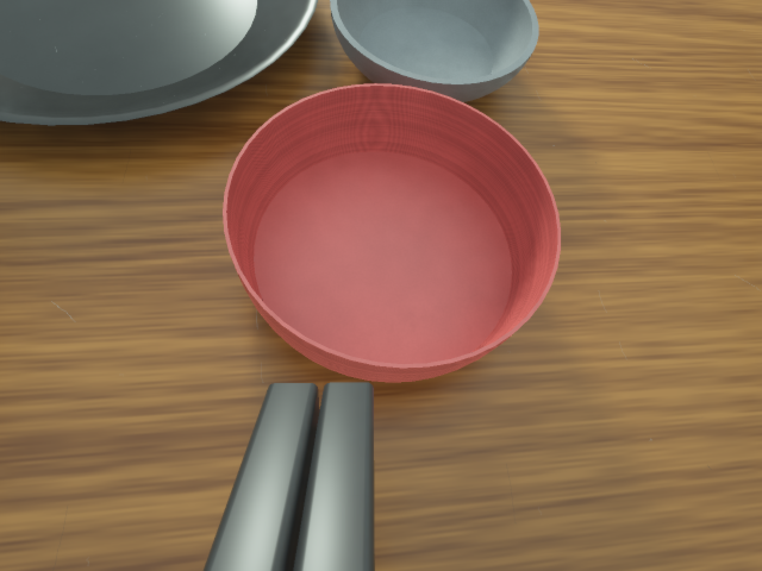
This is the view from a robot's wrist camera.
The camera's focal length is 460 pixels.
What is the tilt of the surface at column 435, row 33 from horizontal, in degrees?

0°.

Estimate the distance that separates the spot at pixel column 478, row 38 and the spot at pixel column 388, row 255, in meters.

0.16 metres.

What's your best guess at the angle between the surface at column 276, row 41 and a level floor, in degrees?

29°.

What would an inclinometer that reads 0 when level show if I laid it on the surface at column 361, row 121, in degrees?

83°.

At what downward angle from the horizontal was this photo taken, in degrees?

63°.

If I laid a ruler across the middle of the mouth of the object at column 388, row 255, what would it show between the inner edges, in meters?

0.12 metres.

